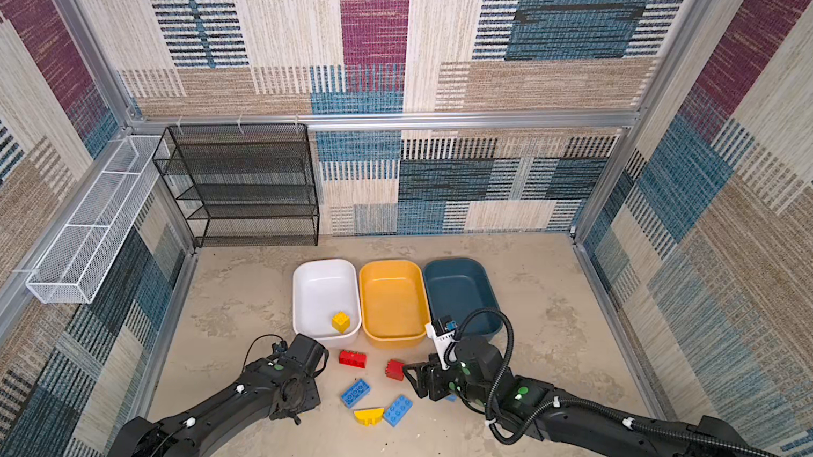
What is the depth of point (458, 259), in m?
1.108
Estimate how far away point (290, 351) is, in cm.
71.5
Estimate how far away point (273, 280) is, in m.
1.149
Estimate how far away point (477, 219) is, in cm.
123.2
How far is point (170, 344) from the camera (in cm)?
101.6
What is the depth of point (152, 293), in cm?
106.4
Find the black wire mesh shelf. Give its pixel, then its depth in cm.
(234, 184), 112.2 cm
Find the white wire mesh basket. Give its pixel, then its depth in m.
(133, 168), 0.912 m
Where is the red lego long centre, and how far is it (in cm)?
(345, 357), 96.2 cm
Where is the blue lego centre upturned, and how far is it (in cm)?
(357, 391), 90.8 cm
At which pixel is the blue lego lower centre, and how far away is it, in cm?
(400, 407), 88.7 cm
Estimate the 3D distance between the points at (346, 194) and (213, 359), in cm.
56.0
